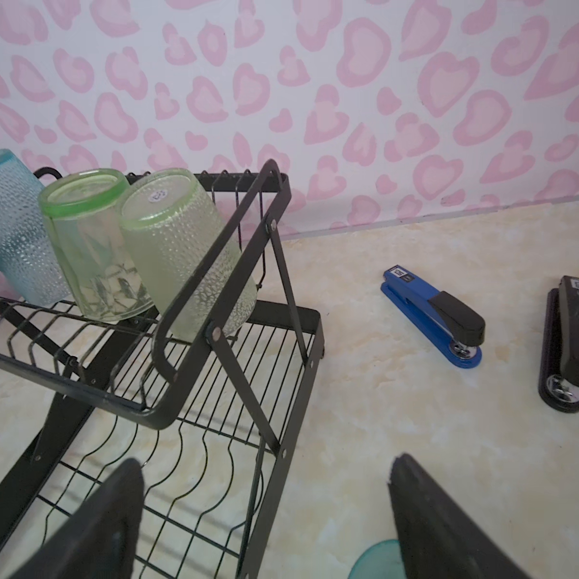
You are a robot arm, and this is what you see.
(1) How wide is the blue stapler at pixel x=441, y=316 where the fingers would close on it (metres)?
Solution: About 0.060 m
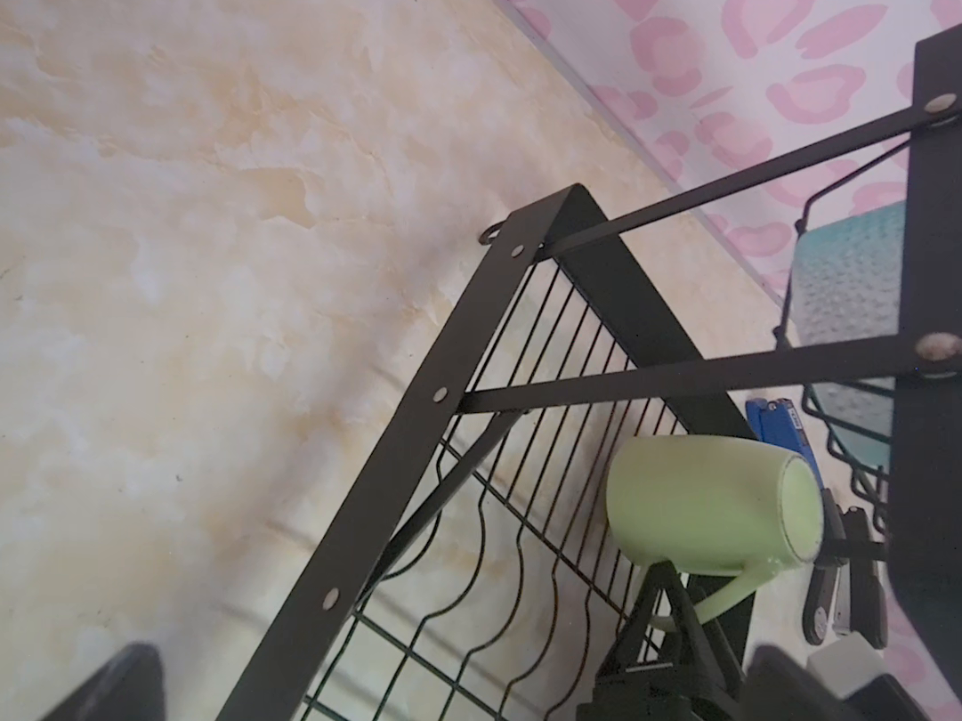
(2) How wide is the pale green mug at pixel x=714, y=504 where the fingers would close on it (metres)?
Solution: About 0.118 m
